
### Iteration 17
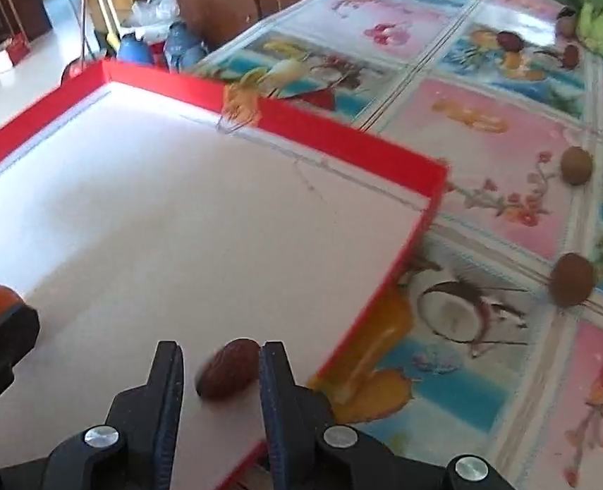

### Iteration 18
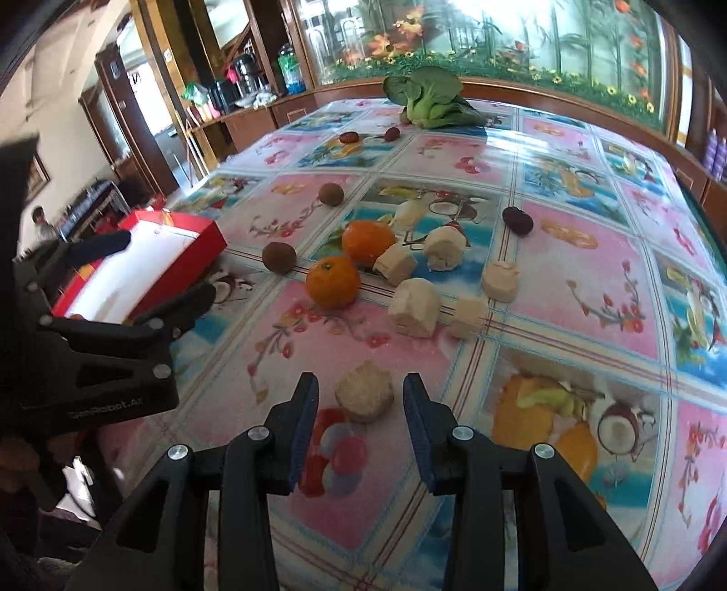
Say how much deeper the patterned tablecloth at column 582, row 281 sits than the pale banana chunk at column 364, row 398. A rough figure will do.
~3 centimeters
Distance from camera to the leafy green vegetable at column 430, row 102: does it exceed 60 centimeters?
no
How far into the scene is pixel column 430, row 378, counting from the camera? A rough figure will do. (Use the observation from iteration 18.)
~13 centimeters
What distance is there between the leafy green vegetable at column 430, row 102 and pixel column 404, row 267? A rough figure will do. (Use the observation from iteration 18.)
~32 centimeters
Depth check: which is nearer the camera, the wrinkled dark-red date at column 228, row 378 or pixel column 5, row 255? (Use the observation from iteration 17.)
the wrinkled dark-red date at column 228, row 378
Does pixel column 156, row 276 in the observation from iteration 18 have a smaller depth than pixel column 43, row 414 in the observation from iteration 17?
no
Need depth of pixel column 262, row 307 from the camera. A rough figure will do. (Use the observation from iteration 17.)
~17 centimeters
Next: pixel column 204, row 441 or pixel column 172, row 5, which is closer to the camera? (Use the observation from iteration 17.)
pixel column 204, row 441
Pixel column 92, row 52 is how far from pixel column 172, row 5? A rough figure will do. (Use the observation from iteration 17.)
~69 centimeters
